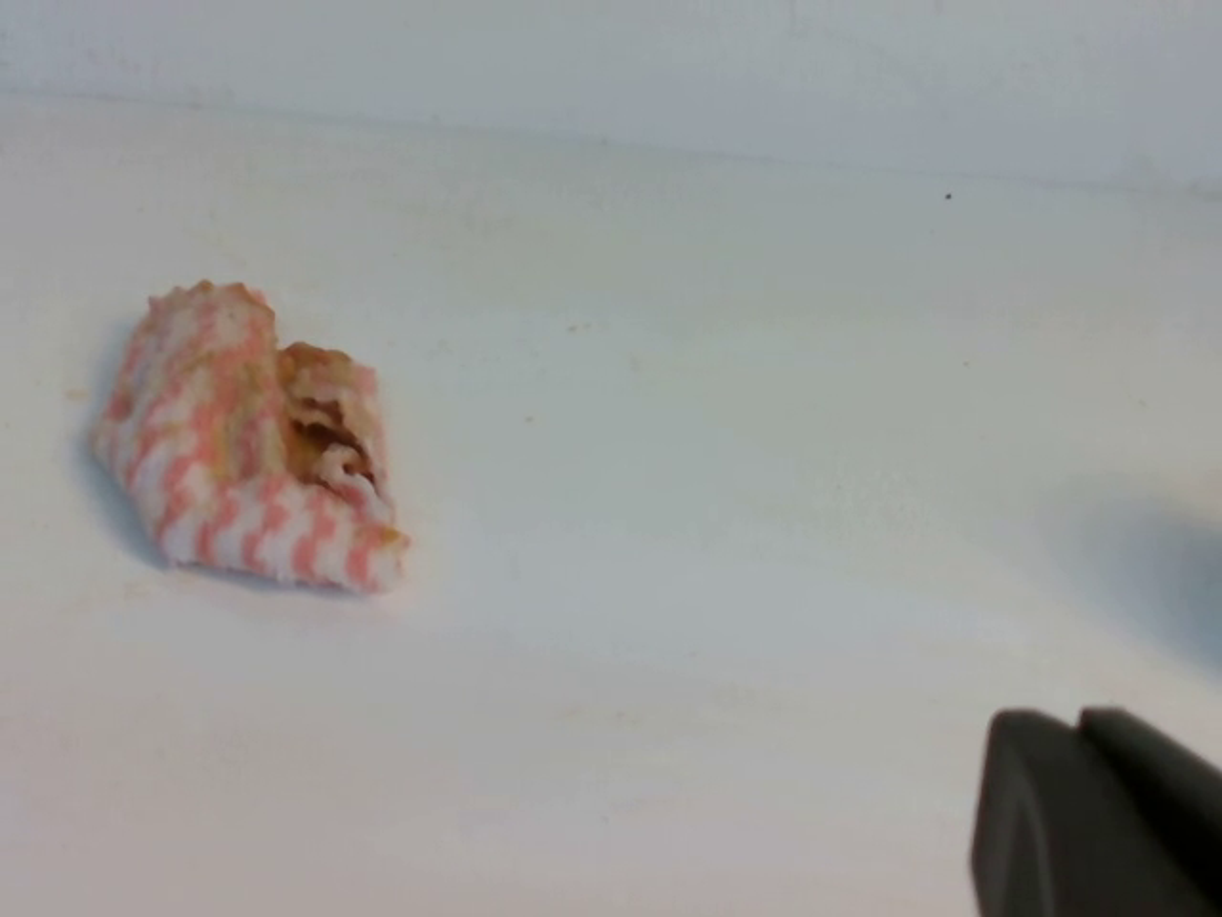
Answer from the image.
Q: What width must the gripper clear to close on the cloth in centimeters? No need to be exact.
A: 9 cm
Q: Compute the depth of the cloth in camera coordinates. In centimeters, please. No need to be exact.
A: 34 cm
